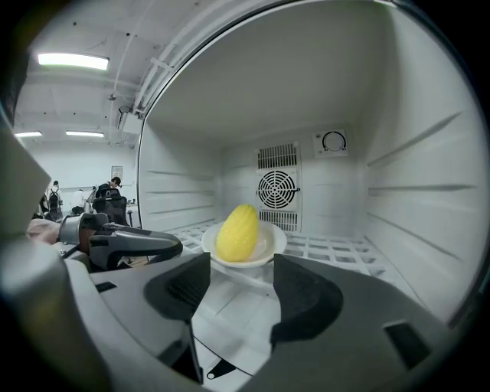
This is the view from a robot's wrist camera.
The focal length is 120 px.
[request] What's the distance from my viewpoint to the round fan grille? Tell me briefly.
[reply] From where the picture was taken, the round fan grille is about 240 mm away.
[request] What gripper opening do I need for the round fan grille? Tell me briefly.
[reply] The true width of the round fan grille is 82 mm.
